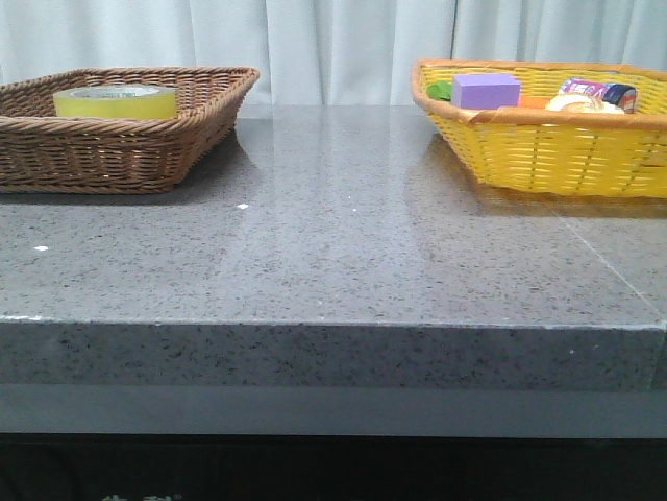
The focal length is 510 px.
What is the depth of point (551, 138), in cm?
34.5
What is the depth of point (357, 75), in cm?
81.7
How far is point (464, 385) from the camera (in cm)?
26.2
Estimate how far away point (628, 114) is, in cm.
59.7
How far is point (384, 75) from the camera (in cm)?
83.4
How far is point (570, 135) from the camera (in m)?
0.34
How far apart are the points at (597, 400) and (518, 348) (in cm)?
7.8
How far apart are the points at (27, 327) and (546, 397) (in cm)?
27.8
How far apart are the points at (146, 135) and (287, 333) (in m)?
0.20
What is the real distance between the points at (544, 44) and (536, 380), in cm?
69.3
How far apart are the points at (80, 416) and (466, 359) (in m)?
0.22
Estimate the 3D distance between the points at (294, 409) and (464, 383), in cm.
9.8
